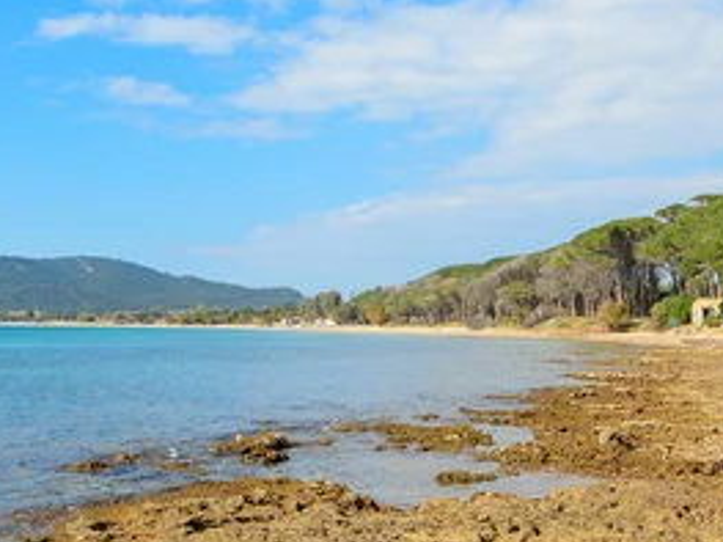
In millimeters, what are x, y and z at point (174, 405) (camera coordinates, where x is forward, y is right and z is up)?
(31002, -6235, -4466)

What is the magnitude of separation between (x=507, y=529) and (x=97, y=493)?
7053mm

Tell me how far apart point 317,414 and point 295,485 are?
13.2m

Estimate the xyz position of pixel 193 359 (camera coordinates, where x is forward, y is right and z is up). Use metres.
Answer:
(67.72, -12.22, -6.37)

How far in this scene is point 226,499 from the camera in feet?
44.7

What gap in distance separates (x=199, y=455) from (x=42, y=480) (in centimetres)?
384

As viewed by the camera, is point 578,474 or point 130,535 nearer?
point 130,535

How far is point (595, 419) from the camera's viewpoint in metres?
24.0

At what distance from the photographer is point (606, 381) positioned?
3725 cm

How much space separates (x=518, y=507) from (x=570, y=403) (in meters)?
16.9

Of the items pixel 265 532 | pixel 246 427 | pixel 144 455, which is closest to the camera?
pixel 265 532

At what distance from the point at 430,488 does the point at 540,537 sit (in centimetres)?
458

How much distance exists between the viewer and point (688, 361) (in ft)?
166

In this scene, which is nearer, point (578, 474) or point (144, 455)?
point (578, 474)

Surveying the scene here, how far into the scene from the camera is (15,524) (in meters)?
12.6

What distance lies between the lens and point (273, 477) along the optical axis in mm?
16194

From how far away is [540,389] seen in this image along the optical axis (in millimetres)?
34792

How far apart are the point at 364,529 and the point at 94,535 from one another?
10.9ft

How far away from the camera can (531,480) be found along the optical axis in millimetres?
15867

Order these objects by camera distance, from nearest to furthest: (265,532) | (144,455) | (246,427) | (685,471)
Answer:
(265,532)
(685,471)
(144,455)
(246,427)

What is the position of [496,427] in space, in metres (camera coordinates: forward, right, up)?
(23.38, 3.26, -3.84)

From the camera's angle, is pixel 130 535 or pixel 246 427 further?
pixel 246 427

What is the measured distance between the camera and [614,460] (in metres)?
17.3
